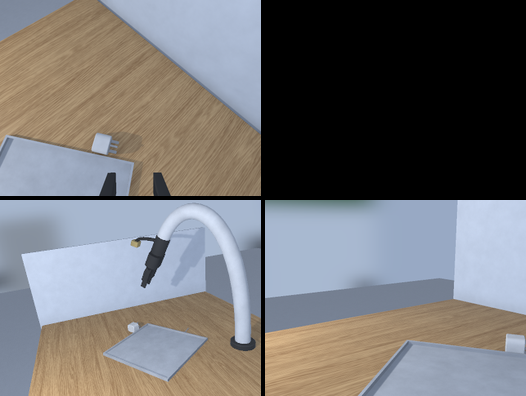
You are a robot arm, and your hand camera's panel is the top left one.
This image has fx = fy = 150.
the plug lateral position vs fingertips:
Left by 2.6 in.
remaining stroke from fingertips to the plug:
7.0 in.
